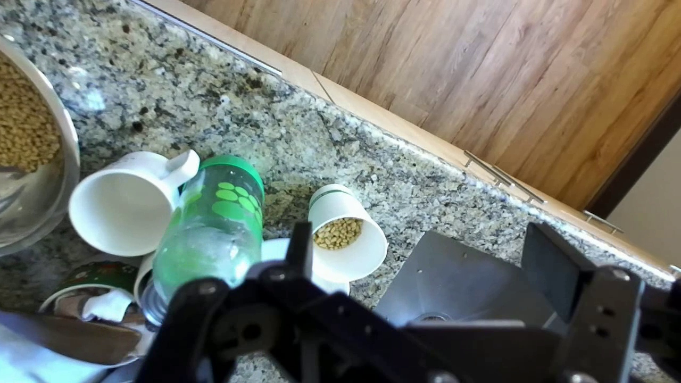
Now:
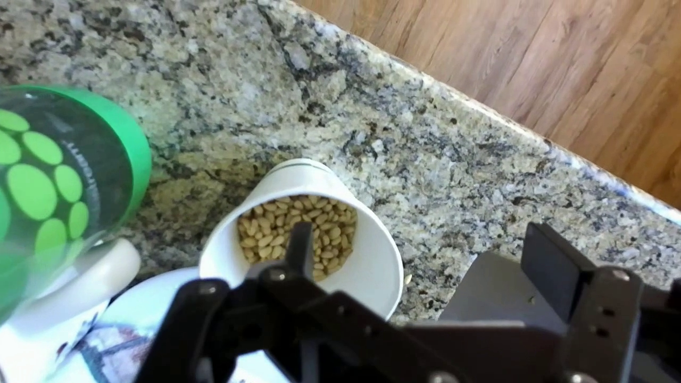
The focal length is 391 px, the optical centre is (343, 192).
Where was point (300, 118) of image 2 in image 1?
[334, 164]
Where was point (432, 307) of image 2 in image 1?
[399, 260]
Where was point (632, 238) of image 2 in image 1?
[509, 223]
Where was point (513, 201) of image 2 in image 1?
[444, 204]
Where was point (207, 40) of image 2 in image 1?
[290, 127]
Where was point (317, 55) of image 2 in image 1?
[345, 133]
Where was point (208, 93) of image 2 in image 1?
[289, 152]
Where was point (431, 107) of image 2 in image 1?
[403, 158]
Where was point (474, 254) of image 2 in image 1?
[423, 232]
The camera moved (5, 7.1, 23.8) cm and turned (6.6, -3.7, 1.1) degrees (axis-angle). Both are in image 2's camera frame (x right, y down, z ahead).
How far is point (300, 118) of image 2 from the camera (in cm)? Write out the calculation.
In image 1: (334, 164)
Lens distortion: small
With the camera's turn undone = (334, 164) rotated by (-6.6, 3.7, -1.1) degrees = (359, 209)
Disparity in y = 209 − 118 = 91 px
Pixels from centre = 209 − 192 = 17 px
Depth = (focal length × move down − pixels from centre × move ahead) / disparity = (391 × 7.1 − 17 × 23.8) / 91 = (2776.1 − 404.6) / 91 = 2371.5 / 91 = 26.1 cm
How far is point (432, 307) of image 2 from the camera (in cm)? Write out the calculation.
In image 1: (399, 260)
Lens distortion: small
With the camera's turn undone = (399, 260) rotated by (-6.6, 3.7, -1.1) degrees = (429, 307)
Disparity in x = 429 − 432 = -3 px, too small to triangulate
Depth ≈ 31.7 cm
